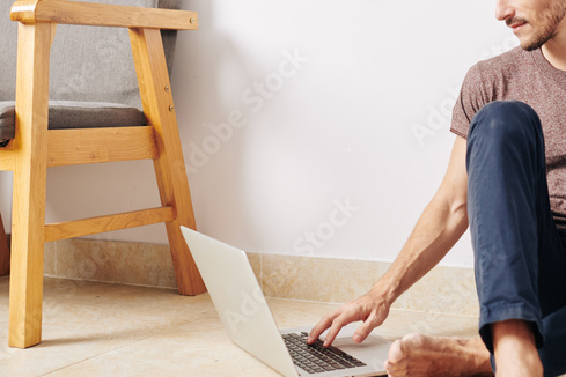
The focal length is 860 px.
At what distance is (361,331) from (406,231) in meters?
0.48

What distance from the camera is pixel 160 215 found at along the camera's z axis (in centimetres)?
199

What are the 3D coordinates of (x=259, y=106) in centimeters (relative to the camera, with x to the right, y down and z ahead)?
(-5, -19, 204)

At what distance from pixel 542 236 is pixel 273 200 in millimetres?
896

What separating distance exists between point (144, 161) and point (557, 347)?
1.27 m

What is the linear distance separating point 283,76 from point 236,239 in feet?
1.35

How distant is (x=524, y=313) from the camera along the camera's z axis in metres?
1.09

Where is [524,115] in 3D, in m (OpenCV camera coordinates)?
(0.35, -0.11, 1.21)

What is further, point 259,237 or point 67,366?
point 259,237

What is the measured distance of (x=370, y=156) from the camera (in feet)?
6.29

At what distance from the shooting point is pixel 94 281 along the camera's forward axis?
7.46 ft

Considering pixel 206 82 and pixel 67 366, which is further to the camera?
pixel 206 82

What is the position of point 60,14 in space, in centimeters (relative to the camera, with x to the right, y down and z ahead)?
(-42, -33, 164)

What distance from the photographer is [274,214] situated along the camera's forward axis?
2048mm

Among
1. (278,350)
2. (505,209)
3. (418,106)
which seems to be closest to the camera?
(505,209)

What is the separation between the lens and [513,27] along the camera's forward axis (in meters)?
1.46

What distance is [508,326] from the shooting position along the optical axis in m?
1.12

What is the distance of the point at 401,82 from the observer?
1.87 metres

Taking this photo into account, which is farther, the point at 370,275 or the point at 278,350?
the point at 370,275

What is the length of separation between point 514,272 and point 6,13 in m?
1.55

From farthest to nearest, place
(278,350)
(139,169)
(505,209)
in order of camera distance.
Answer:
(139,169) → (278,350) → (505,209)

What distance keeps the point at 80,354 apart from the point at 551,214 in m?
0.86

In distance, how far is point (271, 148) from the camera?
6.68ft
